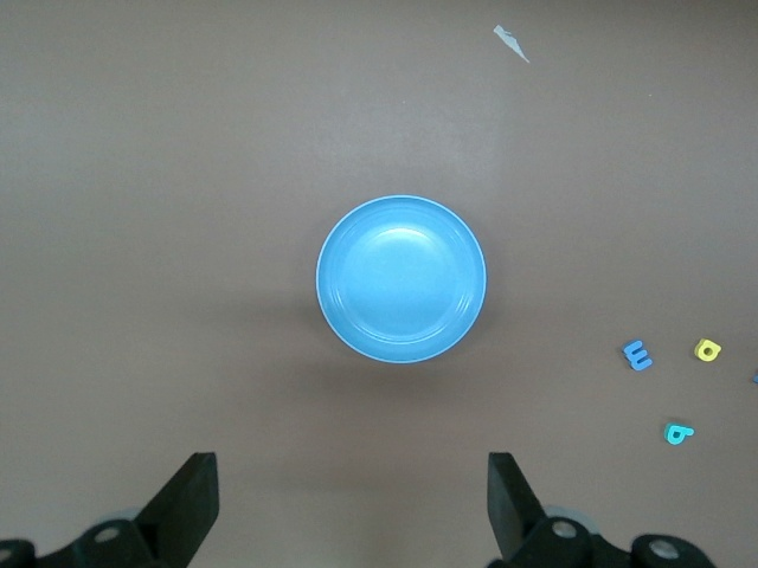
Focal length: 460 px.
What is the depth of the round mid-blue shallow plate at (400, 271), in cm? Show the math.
Physical size ≈ 19.6 cm
Edge pixels: (316, 279), (486, 279)
Apparent size = 486 − 316 = 170 px
Depth = focal length × physical size / apparent size = 460 × 19.6 / 170 = 53.0 cm
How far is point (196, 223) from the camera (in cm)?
54.9
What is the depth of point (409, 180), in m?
0.54
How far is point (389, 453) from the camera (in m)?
0.59
